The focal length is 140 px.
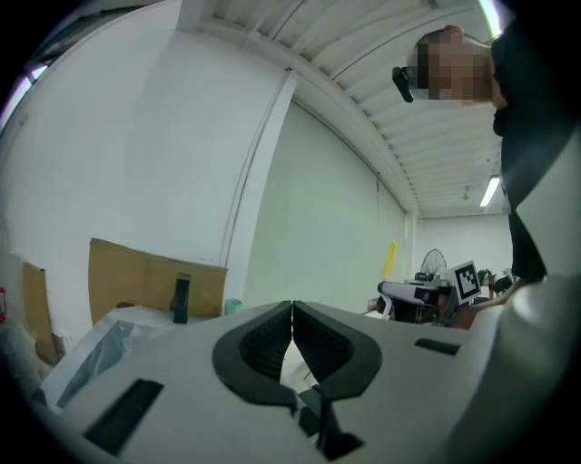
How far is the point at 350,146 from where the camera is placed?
1687 millimetres

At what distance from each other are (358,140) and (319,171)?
104.0cm

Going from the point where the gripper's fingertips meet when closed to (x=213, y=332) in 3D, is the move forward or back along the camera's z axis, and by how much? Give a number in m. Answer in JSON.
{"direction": "back", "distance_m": 0.051}

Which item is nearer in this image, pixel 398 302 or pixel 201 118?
pixel 398 302

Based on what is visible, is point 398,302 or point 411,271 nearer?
point 398,302

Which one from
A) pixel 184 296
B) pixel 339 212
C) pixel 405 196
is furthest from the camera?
pixel 405 196

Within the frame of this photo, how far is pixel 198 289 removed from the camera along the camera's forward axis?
470 mm

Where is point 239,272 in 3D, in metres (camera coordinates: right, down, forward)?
(-0.242, 0.183, 0.588)

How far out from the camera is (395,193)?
2790 mm

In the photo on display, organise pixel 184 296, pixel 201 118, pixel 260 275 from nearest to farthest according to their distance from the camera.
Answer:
pixel 184 296, pixel 201 118, pixel 260 275

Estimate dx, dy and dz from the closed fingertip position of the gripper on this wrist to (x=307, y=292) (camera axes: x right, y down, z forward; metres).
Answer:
(0.124, 0.472, 1.024)

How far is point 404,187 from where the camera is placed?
2628 mm

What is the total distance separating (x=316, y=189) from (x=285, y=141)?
20.23 inches

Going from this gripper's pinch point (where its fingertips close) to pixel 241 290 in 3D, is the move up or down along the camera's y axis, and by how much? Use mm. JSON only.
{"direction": "down", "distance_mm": 218}

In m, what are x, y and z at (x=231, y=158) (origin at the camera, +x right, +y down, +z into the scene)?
(-0.309, -0.383, 0.619)

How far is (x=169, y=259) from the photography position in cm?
43.0

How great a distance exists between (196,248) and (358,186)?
6.337 ft

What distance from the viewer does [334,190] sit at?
1404 mm

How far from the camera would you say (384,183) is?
97.19 inches

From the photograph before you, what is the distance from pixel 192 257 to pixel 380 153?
2705 millimetres

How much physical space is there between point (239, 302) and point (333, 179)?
141.7 cm

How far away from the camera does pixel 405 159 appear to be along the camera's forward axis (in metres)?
2.02

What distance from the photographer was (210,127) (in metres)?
0.55

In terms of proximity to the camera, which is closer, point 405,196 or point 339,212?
point 339,212

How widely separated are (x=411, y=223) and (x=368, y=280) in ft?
9.66

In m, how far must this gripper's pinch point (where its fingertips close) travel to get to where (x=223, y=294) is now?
0.56

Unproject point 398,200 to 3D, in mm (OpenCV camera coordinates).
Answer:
(2821, -847, 3070)
